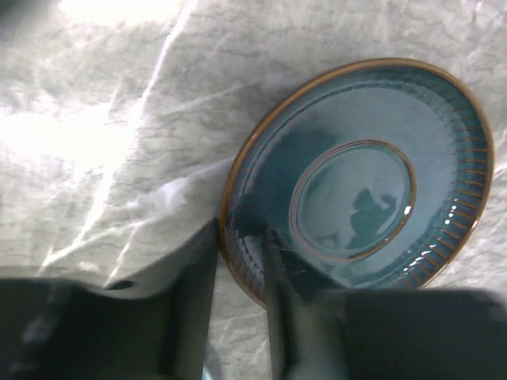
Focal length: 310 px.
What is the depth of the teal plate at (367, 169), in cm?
16.0
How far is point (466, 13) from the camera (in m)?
0.136
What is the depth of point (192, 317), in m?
0.107
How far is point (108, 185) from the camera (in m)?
0.136
